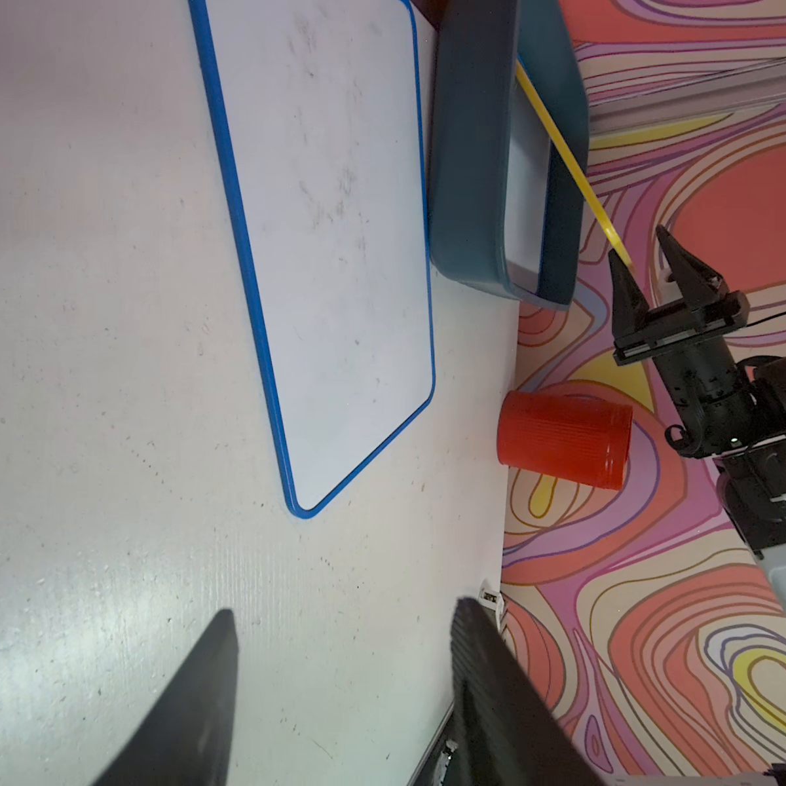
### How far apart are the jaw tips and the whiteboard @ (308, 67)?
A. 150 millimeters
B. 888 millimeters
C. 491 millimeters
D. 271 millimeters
D

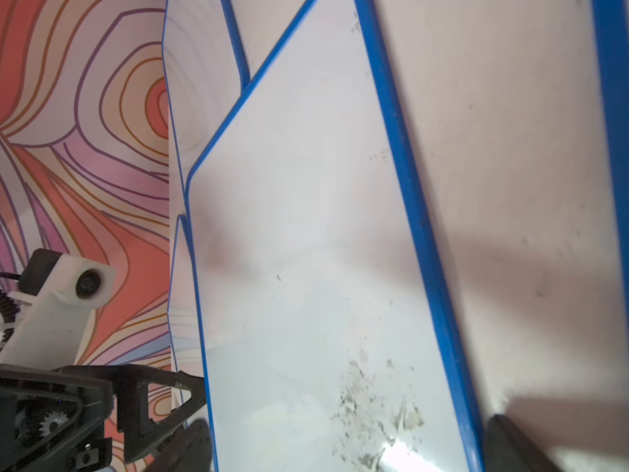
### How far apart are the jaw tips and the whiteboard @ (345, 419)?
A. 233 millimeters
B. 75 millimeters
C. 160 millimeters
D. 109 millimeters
B

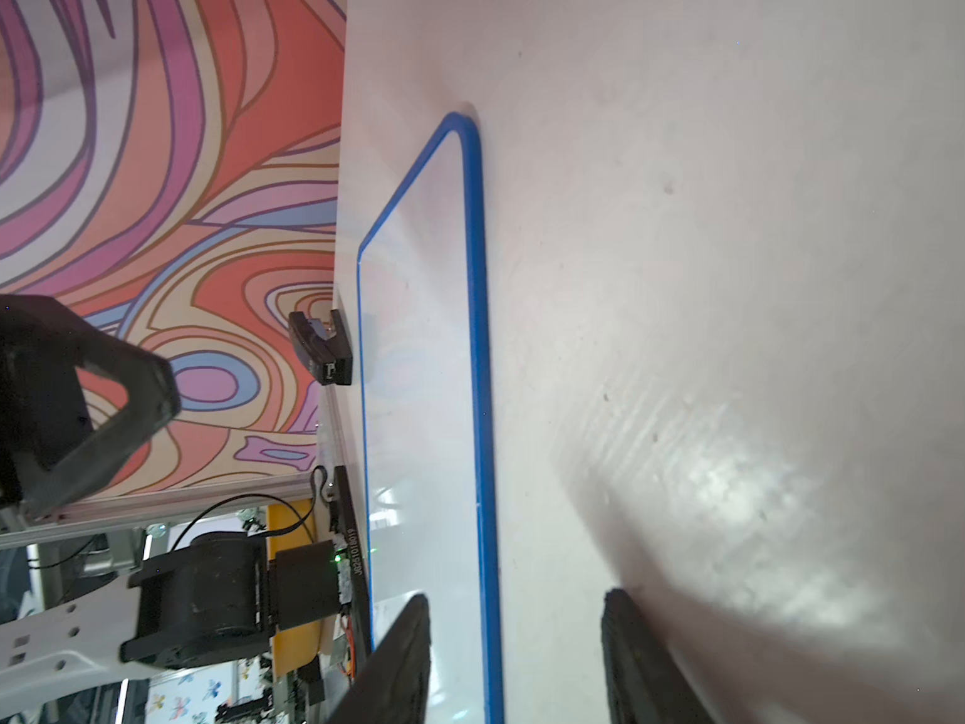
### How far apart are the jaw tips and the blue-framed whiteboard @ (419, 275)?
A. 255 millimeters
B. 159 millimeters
B

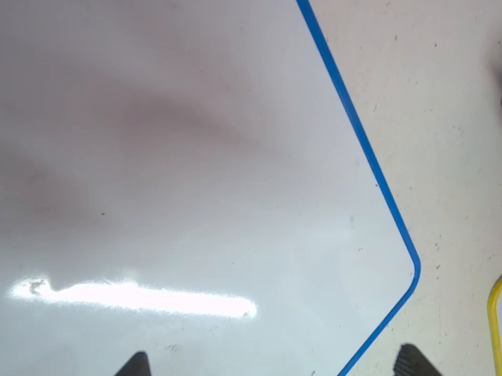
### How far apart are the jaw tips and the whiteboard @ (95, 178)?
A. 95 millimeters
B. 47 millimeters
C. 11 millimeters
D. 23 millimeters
A

